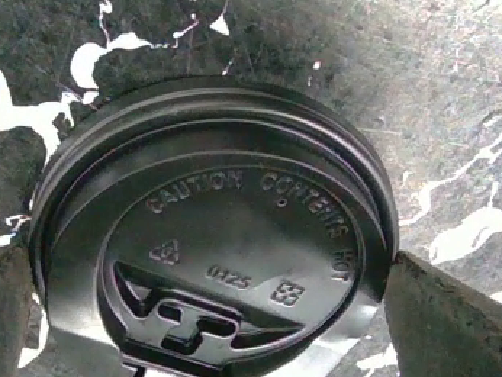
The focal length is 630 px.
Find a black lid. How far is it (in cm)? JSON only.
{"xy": [216, 229], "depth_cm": 13.1}
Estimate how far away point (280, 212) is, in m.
0.129
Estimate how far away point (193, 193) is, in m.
0.126
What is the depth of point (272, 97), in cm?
13.0
